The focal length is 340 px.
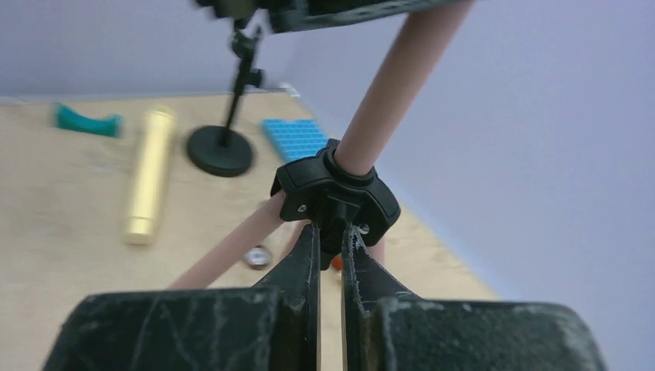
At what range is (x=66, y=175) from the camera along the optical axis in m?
0.413

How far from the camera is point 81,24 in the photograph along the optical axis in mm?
495

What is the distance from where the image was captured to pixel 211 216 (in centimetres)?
45.9

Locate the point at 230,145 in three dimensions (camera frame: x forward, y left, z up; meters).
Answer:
(0.555, 0.171, 0.074)

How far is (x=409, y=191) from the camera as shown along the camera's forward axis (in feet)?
2.264

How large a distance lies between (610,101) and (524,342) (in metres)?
0.574

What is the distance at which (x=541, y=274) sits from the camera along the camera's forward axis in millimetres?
557

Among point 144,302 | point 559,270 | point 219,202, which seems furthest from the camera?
point 559,270

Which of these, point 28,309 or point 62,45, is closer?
point 28,309

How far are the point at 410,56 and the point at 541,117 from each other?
49.2cm

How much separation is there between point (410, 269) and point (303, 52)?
57.5 cm

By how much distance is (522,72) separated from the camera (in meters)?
0.515

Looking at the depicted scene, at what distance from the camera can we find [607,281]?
1.641 feet

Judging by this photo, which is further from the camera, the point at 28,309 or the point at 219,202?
the point at 219,202

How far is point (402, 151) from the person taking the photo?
68.1 cm

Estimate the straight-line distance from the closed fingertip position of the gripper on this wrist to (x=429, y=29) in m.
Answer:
0.095

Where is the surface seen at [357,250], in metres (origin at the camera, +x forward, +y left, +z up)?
(0.108, -0.007, -0.019)

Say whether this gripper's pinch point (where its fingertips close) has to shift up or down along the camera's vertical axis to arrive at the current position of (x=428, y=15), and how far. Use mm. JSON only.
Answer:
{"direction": "up", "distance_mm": 85}

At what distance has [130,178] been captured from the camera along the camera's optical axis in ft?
1.472

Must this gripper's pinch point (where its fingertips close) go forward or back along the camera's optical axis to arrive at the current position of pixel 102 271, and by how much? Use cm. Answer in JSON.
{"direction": "forward", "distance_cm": 20.3}

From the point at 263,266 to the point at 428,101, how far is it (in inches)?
16.52

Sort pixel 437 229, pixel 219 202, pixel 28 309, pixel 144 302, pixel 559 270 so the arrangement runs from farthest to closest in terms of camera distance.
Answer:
1. pixel 437 229
2. pixel 559 270
3. pixel 219 202
4. pixel 28 309
5. pixel 144 302

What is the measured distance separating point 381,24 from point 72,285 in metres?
0.644

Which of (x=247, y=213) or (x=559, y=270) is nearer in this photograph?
(x=247, y=213)

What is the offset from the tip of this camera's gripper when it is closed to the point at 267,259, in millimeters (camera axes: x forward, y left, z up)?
(299, 86, -66)

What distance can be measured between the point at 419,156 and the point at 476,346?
2.142 ft

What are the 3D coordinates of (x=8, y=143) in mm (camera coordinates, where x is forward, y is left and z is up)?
(412, 404, 58)
